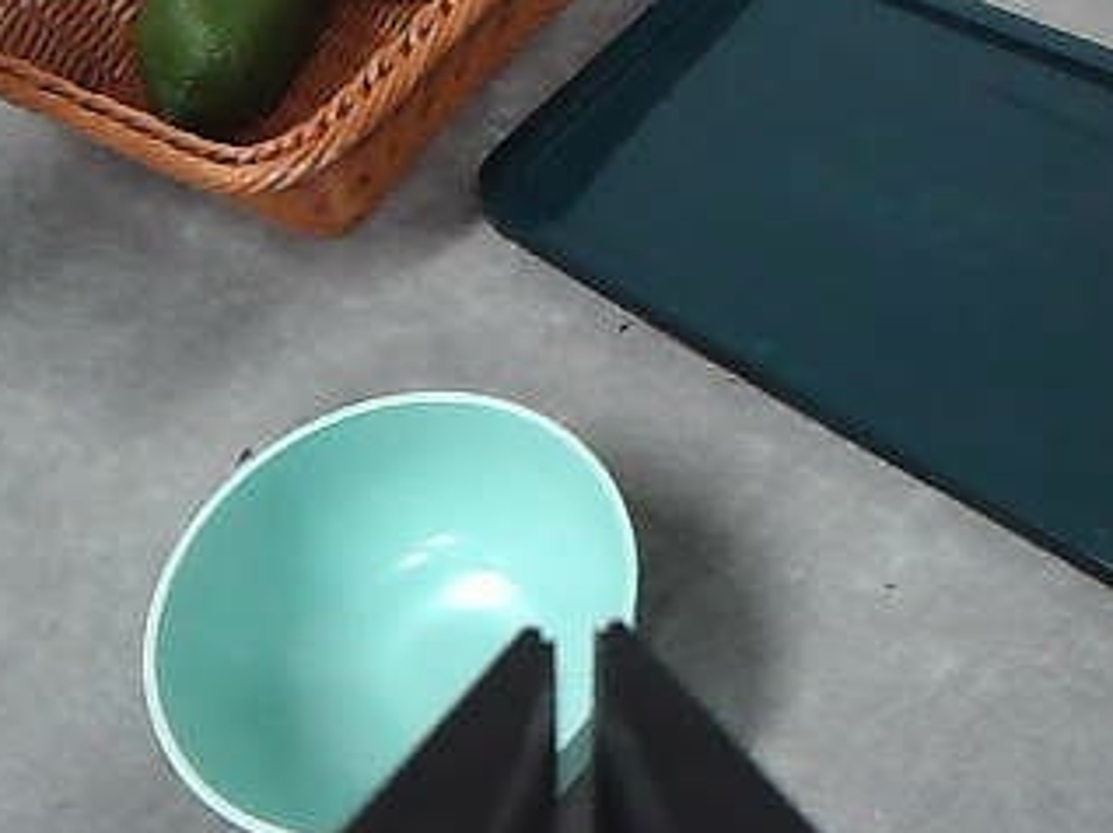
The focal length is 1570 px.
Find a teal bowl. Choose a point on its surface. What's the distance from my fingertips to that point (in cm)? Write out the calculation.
Where the fingertips would meet: at (579, 678), depth ≈ 12.3 cm
Teal bowl: at (372, 558), depth ≈ 42.8 cm
Ahead = object depth - fingertip depth = 42.8 - 12.3 = 30.5 cm
Right of the fingertips ≈ -5.4 cm
Down from the fingertips ≈ 4.1 cm
Total distance = sqrt(ahead^2 + right^2 + down^2) = sqrt(30.5^2 + (-5.4)^2 + 4.1^2) = 31.2 cm
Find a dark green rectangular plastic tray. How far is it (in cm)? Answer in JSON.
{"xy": [1086, 285], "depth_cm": 45.2}
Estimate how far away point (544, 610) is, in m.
0.413
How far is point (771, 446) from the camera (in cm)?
44.4
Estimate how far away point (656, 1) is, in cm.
57.5
